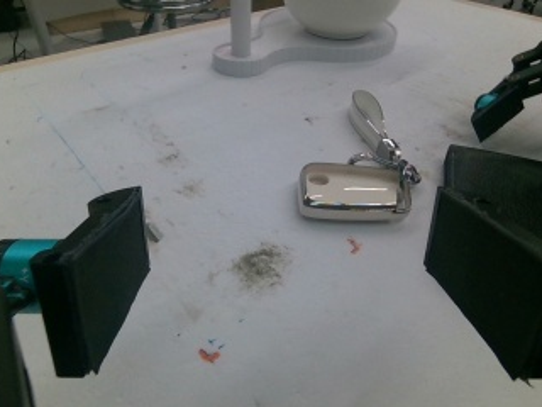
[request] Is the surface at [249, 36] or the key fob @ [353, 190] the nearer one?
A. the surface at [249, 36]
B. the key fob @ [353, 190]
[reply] B
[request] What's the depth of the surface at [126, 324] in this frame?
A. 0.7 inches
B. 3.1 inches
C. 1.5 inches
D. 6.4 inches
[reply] D
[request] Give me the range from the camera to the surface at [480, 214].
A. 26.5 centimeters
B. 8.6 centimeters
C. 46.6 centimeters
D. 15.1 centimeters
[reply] B
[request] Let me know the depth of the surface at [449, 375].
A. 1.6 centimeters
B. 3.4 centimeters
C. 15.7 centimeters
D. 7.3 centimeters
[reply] C
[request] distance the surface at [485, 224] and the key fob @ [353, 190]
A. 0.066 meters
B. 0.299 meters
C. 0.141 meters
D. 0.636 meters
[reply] C
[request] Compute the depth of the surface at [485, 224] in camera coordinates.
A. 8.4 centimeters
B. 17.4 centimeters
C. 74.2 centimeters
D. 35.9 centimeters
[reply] A
